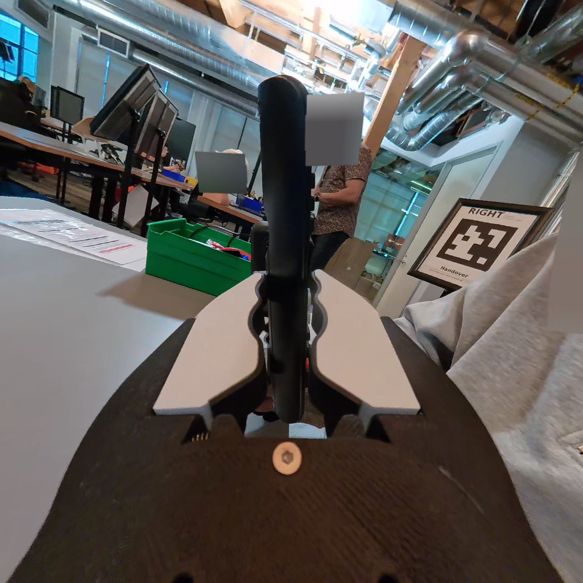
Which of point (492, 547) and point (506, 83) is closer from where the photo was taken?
point (492, 547)

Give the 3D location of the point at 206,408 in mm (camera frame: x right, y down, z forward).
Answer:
(-22, 30, 63)

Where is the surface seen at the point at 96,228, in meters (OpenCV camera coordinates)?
(-0.504, -0.163, 0.632)

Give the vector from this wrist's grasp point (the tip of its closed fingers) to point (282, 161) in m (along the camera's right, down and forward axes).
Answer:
(-0.003, -0.043, -0.045)

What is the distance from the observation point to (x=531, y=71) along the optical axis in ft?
5.909

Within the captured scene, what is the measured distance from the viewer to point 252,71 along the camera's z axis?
13.706 feet

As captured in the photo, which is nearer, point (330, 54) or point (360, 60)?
point (360, 60)

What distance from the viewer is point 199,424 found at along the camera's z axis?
2.45 inches

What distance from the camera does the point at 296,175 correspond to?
10.1cm

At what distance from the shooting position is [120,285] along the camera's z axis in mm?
426

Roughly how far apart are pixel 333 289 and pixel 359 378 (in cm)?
4.6

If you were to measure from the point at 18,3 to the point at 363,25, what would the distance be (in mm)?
7053

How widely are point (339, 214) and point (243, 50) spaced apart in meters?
3.832

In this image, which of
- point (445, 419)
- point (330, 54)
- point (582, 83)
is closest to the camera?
point (445, 419)

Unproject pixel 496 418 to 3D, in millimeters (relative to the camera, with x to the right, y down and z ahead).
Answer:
(200, 124, 238)

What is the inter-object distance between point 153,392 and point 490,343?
33.0 cm

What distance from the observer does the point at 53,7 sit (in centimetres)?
488.7

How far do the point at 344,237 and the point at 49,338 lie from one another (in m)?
1.951

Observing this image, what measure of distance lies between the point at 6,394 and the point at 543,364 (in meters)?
0.477

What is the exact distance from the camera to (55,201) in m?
2.936

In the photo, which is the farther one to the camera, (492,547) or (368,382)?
(368,382)

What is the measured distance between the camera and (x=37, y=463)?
172mm

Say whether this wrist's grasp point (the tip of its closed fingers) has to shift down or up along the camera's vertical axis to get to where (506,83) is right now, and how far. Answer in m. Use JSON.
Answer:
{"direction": "up", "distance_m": 1.621}

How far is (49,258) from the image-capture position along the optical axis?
41.9 centimetres

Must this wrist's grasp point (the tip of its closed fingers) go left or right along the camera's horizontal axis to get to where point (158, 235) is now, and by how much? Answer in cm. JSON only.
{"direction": "left", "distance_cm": 25.5}

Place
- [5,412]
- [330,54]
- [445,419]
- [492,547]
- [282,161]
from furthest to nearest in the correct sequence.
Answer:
[330,54] > [5,412] > [282,161] > [445,419] > [492,547]

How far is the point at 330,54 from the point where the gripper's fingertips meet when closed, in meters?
5.340
